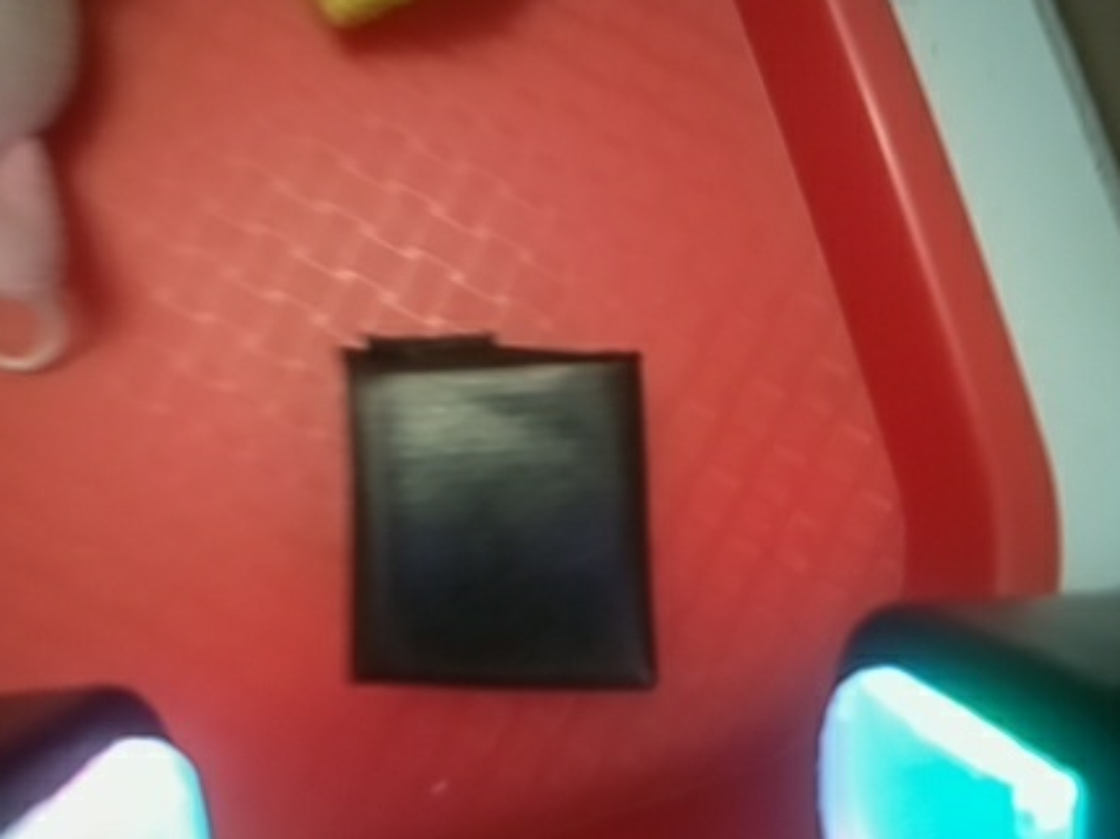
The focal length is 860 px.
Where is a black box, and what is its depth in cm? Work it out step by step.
Location: (501, 511)
Endpoints: (495, 341), (504, 687)
Size in the image = sqrt((504 - 495)^2 + (687 - 341)^2) = 346 px
Real size: about 4.7 cm
Depth = focal length * real size / size in the image = 860 * 4.7 / 346 = 11.7 cm
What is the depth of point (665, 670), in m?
0.141
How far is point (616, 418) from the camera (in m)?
0.117
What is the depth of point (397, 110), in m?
0.140
